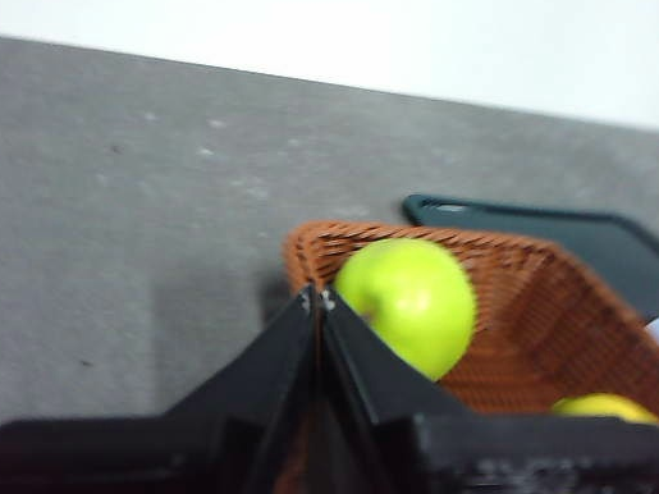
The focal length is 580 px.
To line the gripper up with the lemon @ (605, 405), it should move 12.6 cm to the right and 10.8 cm down.
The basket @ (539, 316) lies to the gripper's right.
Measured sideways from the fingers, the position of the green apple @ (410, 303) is 4.2 cm to the right.
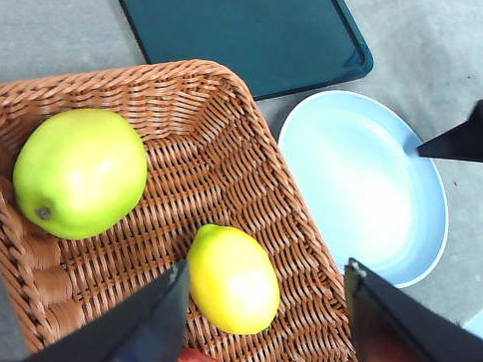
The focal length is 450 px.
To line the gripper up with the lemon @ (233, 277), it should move 2.2 cm to the left and 8.6 cm down.
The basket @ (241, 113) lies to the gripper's left.
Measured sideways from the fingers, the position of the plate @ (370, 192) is 10.6 cm to the right.
